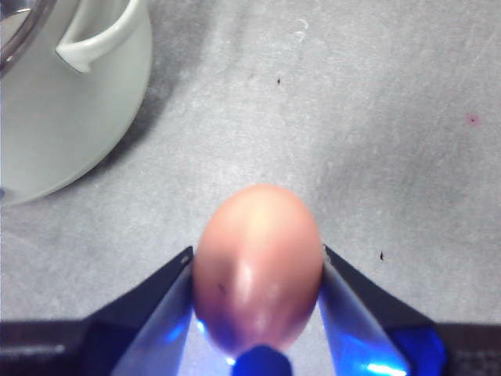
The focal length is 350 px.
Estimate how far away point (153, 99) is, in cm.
31.2
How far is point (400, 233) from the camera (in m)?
0.27
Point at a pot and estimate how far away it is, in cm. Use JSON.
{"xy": [75, 68], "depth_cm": 20.0}
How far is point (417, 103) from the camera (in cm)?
29.0
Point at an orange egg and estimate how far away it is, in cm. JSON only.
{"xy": [258, 262], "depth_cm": 10.1}
